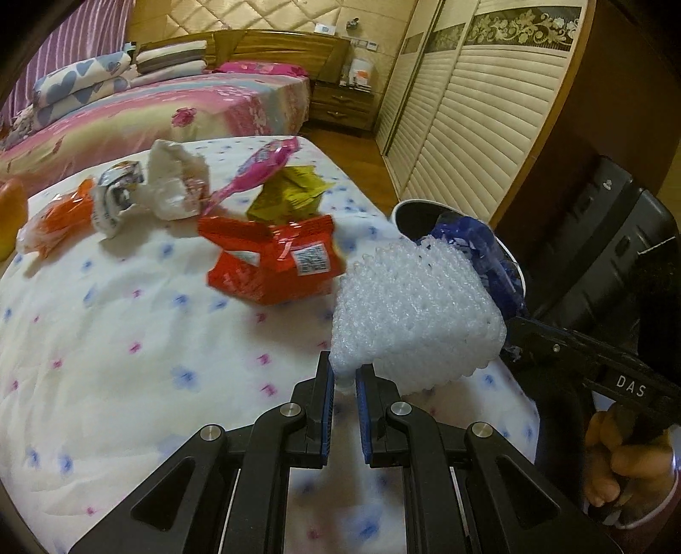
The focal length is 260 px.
Of the red snack bag located at <277, 260> and the pink wrapper located at <260, 168>, the one with the larger depth is the pink wrapper.
The distance between the lens and the yellow packet located at <290, 194> is 17.3 cm.
Along the camera's viewing axis, the nightstand located at <343, 102> is 182.1 cm out.
The Euclidean distance from the nightstand located at <343, 102> to the red snack bag located at <277, 260> measures 233.6 cm.
The dotted bedspread located at <128, 341> sits deeper in the scene than the spot at <376, 511>, by 2.1 cm.
